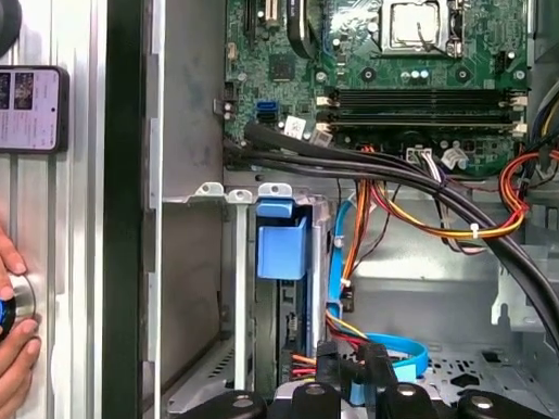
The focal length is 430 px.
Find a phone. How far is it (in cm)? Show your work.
Position in the image: (22, 109)
Endpoints: (22, 152), (24, 66)
Size in pixels = √((24 − 22)² + (152 − 66)²) = 86 px
Physical size ≈ 7.8 cm
Distance from the camera = focal length × physical size / size in pixels = 430 × 7.8 / 86 = 39.0 cm
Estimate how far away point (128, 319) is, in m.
0.206
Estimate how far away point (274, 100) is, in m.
0.355
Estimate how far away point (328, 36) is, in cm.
35.0
